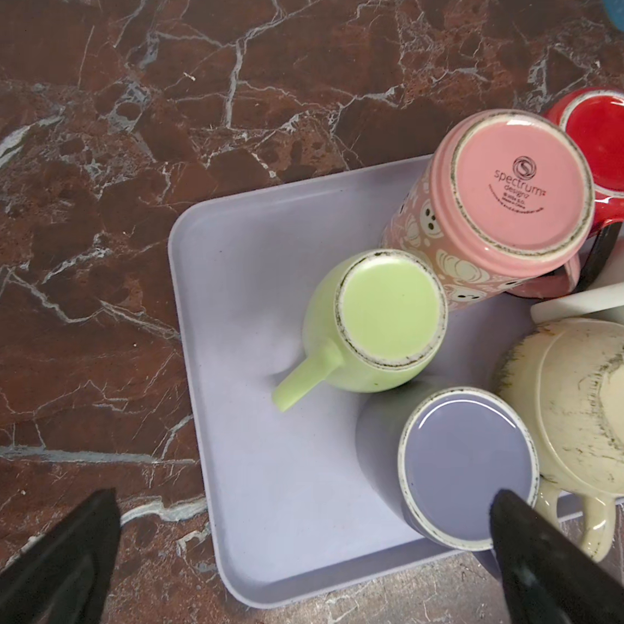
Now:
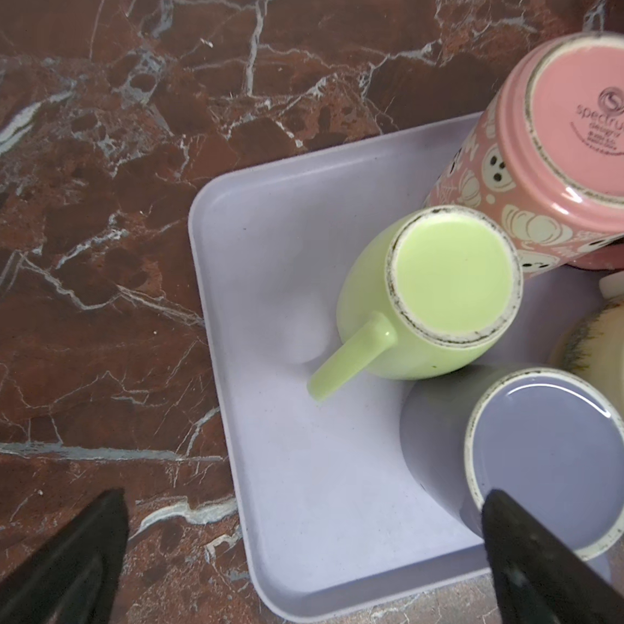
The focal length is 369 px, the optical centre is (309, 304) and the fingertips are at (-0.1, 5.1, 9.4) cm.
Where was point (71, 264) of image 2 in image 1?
[57, 279]
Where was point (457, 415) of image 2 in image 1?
[395, 426]
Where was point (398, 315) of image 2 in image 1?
[343, 342]
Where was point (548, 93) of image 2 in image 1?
[470, 160]
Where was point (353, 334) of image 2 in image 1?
[310, 354]
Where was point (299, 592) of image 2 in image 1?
[261, 581]
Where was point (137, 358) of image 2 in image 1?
[117, 368]
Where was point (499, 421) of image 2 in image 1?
[430, 431]
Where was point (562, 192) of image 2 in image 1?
[478, 244]
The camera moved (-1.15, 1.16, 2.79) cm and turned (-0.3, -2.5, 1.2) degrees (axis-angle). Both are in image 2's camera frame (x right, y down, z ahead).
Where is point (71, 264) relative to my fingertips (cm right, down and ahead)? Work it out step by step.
Match in image 1: (57, 279)
Lens distortion: small
Without the rotation = (57, 279) rotated by (0.3, 2.5, -1.2) degrees = (79, 283)
Disparity in y = 283 - 264 = 19 px
Pixels from centre = 283 - 304 = -21 px
Depth = (focal length · move down - pixels from centre · move ahead) / disparity = (369 · 1.16 - (-21) · 2.79) / 19 = (428.04 - (-58.59)) / 19 = 486.63 / 19 = 25.6 cm
Right of the camera ≈ -16.5 cm
Down from the camera ≈ -2.6 cm
Offset = (right, down, depth) - fingertips = (-16.5, -2.6, 25.6) - (-0.1, 5.1, 9.4) = (-16.4, -7.7, 16.2) cm
Is that point where the fingertips would close? no
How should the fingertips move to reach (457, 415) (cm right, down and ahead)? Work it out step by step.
Match in image 1: (395, 426)
Lens distortion: small
Without the rotation = (395, 426) rotated by (0.3, 2.5, -1.2) degrees = (415, 423)
Disparity in x = 415 - 457 = -42 px
Pixels from centre = 415 - 309 = 106 px
Depth = (focal length · move right - pixels from centre · move ahead) / disparity = (369 · (-1.15) - 106 · 2.79) / (-42) = (-424.35 - 295.74) / (-42) = -720.09 / (-42) = 17.1 cm
Right of the camera ≈ 6.9 cm
Down from the camera ≈ 4.9 cm
Offset = (right, down, depth) - fingertips = (6.9, 4.9, 17.1) - (-0.1, 5.1, 9.4) = (7.0, -0.2, 7.7) cm
Is that point where the fingertips would close? no
